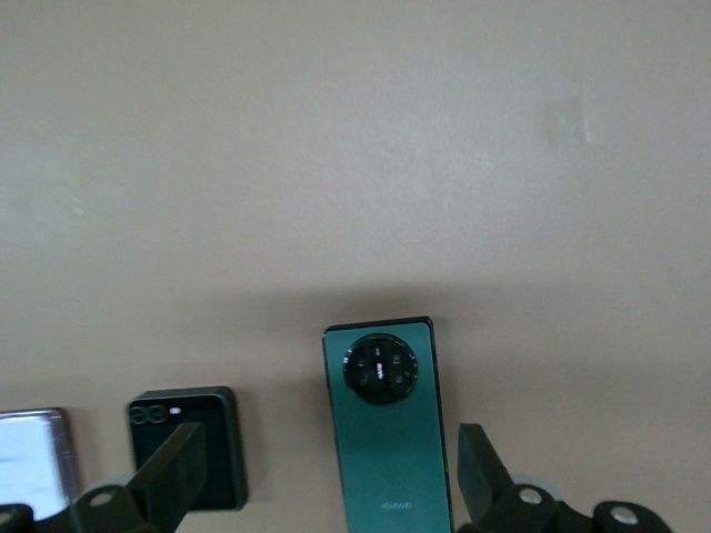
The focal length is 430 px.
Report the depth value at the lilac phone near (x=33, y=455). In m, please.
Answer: 0.293 meters.
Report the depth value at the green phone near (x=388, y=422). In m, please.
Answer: 0.275 meters.
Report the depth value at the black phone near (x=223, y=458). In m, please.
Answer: 0.286 meters.
